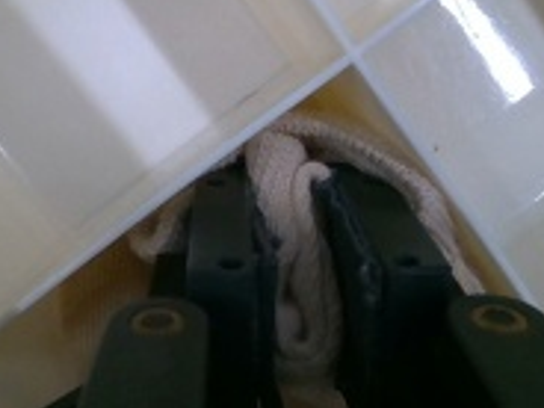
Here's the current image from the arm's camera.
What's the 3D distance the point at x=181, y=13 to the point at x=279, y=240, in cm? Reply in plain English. Going straight from the point at x=181, y=13 to the point at x=279, y=240 covers 5.7 cm.
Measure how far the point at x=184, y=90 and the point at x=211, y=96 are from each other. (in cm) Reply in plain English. Measured in 3D, the distance from the point at x=184, y=90 to the point at x=211, y=96 is 0.5 cm.
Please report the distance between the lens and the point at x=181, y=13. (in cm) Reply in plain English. The distance from the camera to the point at x=181, y=13 is 12.4 cm.
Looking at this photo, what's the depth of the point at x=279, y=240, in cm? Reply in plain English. Measured from the camera, the point at x=279, y=240 is 9.2 cm away.
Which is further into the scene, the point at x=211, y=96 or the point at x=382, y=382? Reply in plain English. In this photo, of the point at x=211, y=96 and the point at x=382, y=382, the more distant one is the point at x=211, y=96.
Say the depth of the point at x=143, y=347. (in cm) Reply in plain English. The point at x=143, y=347 lies at roughly 6.6 cm from the camera.
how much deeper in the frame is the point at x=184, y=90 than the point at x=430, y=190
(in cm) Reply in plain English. Depth-wise, the point at x=184, y=90 exceeds the point at x=430, y=190 by 2.8 cm.
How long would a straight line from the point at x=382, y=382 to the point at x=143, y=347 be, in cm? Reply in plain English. The distance of the point at x=382, y=382 from the point at x=143, y=347 is about 3.2 cm.
